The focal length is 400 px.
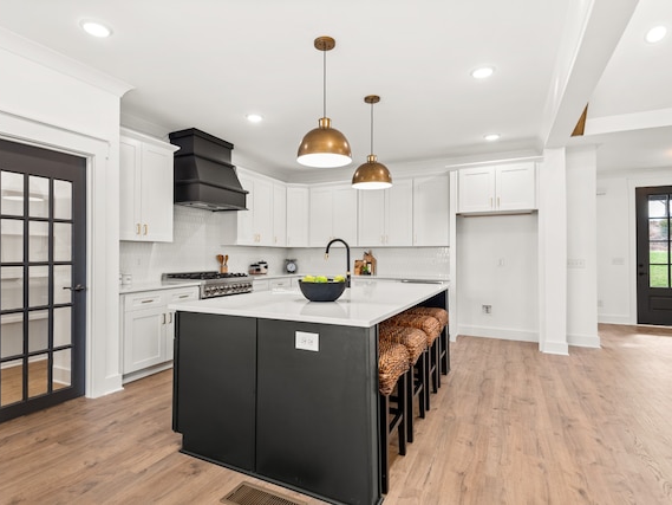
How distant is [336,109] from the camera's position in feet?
14.0

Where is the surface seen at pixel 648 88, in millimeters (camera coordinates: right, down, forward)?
(3080, -1619, 4084)

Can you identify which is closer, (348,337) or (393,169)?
(348,337)

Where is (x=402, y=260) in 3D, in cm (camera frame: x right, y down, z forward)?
(105, 13, 647)

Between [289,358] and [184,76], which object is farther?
[184,76]

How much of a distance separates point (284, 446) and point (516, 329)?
4.71 metres

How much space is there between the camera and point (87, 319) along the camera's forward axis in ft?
10.8

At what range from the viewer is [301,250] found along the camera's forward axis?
7.17 metres

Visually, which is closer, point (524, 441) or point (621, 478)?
point (621, 478)

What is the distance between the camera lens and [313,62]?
323cm

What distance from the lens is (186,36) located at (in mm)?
2837

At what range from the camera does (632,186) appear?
6891 millimetres

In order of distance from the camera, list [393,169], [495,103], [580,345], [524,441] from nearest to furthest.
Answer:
[524,441] → [495,103] → [580,345] → [393,169]

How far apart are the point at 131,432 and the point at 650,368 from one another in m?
5.05

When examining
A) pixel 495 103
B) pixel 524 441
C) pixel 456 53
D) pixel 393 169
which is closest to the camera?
pixel 524 441

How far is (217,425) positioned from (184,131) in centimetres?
361

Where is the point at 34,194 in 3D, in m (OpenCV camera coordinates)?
(-2.27, -0.43, 2.95)

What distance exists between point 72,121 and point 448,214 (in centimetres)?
469

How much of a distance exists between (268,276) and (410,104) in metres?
3.10

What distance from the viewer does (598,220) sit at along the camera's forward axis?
7.03m

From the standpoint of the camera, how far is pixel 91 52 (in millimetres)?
3019

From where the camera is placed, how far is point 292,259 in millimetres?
7207

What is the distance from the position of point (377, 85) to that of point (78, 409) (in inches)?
144
